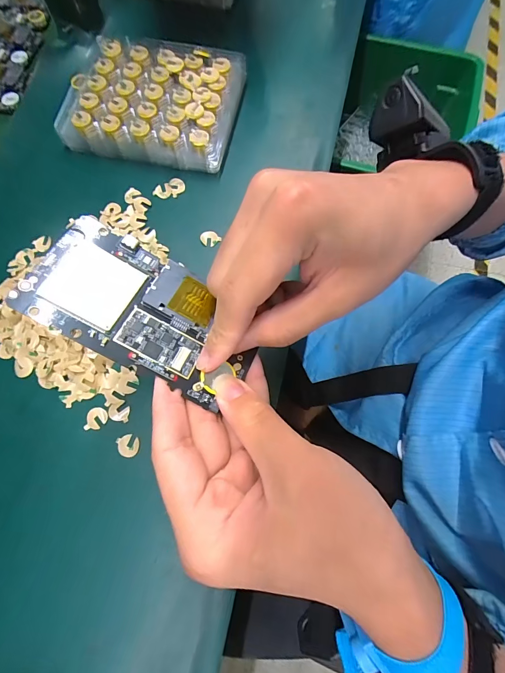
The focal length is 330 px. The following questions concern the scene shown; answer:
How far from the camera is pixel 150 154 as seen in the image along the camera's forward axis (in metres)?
0.344

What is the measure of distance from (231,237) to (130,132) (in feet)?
0.856

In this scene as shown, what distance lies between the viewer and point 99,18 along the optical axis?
39.7cm

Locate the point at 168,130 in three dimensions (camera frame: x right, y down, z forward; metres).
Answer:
(-0.085, -0.209, 0.336)

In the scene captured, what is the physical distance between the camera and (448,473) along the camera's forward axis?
0.946 feet

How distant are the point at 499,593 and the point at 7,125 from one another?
2.137ft

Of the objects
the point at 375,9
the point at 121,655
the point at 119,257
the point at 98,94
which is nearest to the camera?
the point at 119,257

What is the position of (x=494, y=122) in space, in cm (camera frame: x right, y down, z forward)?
(18.3, -16.1, 25.0)

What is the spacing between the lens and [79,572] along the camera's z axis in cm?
24.4

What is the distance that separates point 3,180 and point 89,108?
124mm

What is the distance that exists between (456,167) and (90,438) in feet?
1.066

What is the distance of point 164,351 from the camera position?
0.594 ft

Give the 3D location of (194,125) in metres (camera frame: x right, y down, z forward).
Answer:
(-0.059, -0.215, 0.337)

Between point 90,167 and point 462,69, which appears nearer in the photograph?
point 90,167

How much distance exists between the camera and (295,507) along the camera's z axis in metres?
0.136

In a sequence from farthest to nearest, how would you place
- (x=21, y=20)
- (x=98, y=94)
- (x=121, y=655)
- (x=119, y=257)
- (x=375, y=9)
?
(x=375, y=9) > (x=21, y=20) > (x=98, y=94) > (x=121, y=655) > (x=119, y=257)

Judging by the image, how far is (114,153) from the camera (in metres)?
0.350

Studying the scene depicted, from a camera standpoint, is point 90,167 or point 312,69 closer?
point 90,167

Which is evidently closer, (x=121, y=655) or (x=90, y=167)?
(x=121, y=655)

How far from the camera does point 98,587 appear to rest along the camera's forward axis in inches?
9.49

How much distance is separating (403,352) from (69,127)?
1.414ft

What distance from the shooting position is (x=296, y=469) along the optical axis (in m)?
0.140

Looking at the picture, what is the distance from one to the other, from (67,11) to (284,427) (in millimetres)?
527
